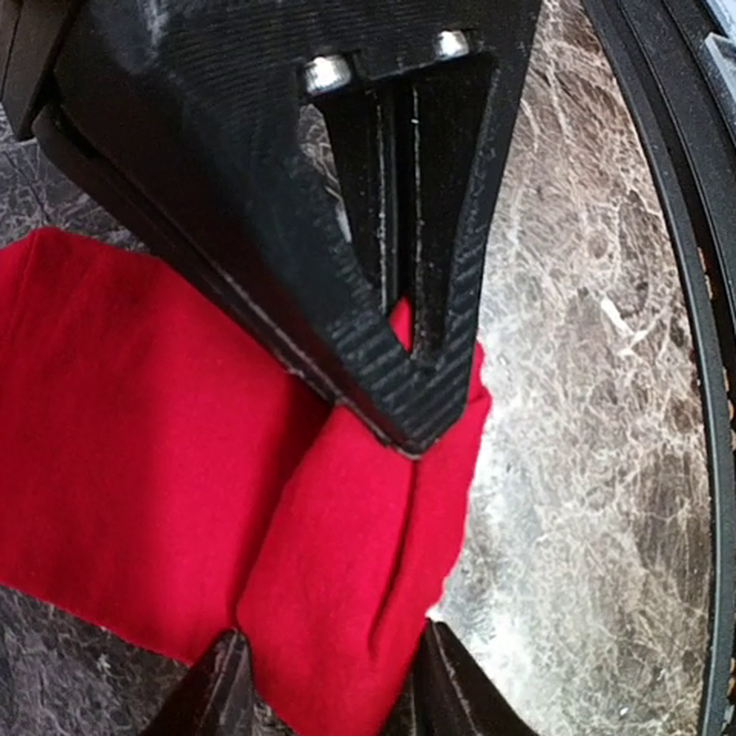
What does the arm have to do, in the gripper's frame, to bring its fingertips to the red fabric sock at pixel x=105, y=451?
You'd move 4.7 cm left, 2.8 cm up and 2.4 cm forward.
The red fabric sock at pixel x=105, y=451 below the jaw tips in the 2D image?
No.
